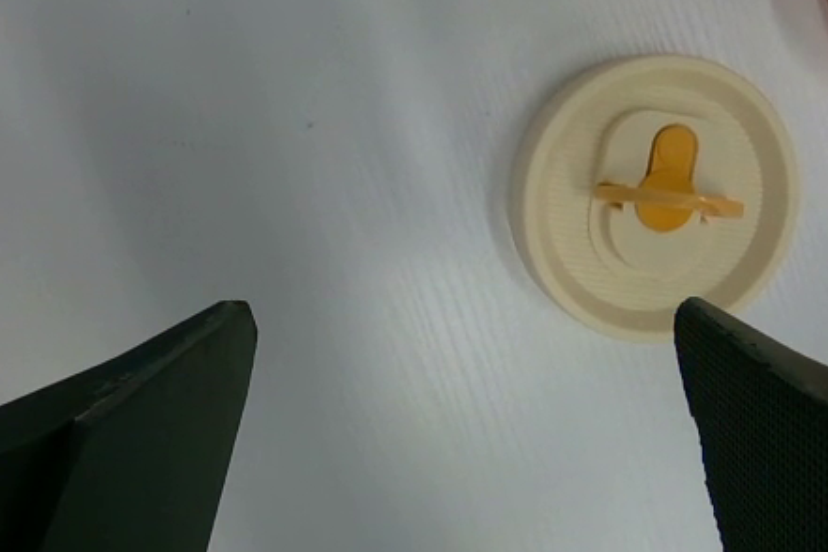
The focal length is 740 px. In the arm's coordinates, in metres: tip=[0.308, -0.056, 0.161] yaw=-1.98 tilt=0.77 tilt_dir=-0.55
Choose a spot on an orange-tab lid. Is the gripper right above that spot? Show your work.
Orange-tab lid: at (656, 220)
Going straight down, the gripper lands at: (411, 231)
Error right in the picture ~ 0.095 m
Error up in the picture ~ 0.004 m
Picture right, in the arm's axes = (cos(yaw), sin(yaw)) = (cos(-1.98), sin(-1.98)) = (-0.398, -0.917)
Picture up, in the arm's axes = (-sin(yaw), cos(yaw)) = (0.917, -0.398)
Move = error right * picture right + error up * picture up = 0.095 * (-0.398, -0.917) + 0.004 * (0.917, -0.398) = (-0.034, -0.089) m
New position = tip + move = (0.308, -0.056) + (-0.034, -0.089) = (0.274, -0.145) m
Distance to move = sqrt((-0.034)**2 + (-0.089)**2) = 0.095 m
Lined up (within 0.02 m)? 0.095 >= 0.02, so no
